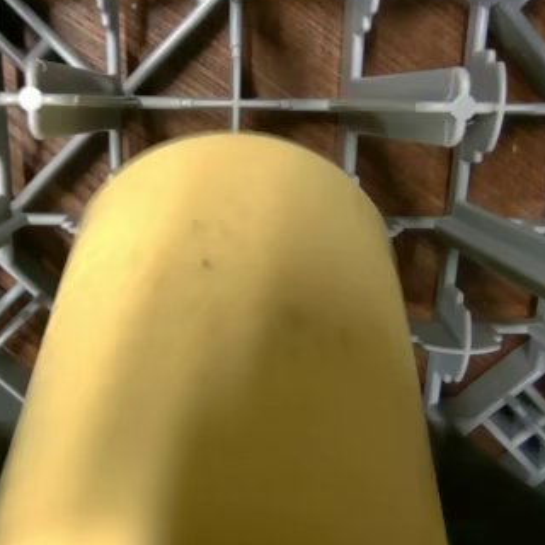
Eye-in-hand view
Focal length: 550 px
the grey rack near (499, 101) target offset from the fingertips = Right 76 mm, then up 44 mm, then forward 84 mm
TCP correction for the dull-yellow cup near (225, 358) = Right 1 mm, then up 27 mm
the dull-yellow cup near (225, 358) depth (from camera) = 75 mm
